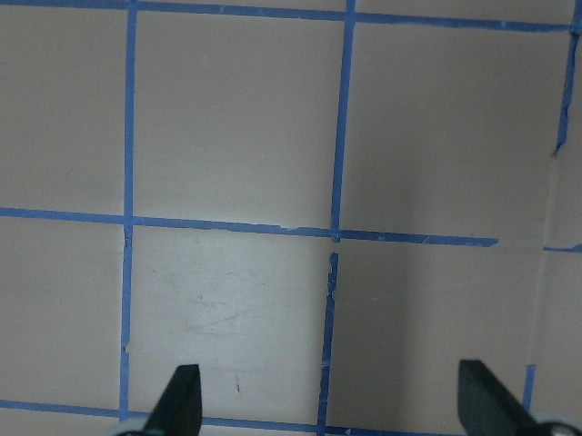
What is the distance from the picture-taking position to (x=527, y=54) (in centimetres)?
45.9

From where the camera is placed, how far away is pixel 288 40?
464 millimetres

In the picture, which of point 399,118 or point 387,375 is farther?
point 387,375

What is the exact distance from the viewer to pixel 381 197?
47.9 cm

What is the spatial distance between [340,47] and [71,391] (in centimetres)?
51.6

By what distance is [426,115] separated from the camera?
1.537 feet

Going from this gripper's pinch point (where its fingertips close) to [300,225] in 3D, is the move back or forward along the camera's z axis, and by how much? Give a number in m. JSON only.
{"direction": "forward", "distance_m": 0.324}

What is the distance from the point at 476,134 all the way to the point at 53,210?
1.608 feet

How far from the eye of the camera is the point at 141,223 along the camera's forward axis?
19.25 inches

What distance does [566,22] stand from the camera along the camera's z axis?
1.490 feet

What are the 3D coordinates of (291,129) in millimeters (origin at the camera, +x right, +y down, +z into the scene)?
(-2, -102, 474)

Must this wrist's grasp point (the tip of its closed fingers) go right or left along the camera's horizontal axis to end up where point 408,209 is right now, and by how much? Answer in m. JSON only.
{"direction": "right", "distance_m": 0.118}

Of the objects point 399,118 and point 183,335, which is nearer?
point 399,118

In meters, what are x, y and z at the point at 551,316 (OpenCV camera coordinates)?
(0.299, 0.112, 0.488)

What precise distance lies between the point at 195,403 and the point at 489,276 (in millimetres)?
431

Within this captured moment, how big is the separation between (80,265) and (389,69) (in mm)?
420

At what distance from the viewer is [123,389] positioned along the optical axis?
1.676 feet

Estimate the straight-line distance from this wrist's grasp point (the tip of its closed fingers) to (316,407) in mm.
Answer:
385

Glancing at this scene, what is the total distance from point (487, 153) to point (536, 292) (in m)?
0.171

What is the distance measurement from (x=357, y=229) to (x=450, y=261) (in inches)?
4.44

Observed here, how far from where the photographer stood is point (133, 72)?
1.547ft

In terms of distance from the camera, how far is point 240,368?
1.653 feet

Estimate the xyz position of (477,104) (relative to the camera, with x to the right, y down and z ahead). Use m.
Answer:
(0.204, -0.128, 0.466)

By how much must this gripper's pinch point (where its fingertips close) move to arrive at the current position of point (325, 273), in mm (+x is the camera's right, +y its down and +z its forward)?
(24, 5, 329)
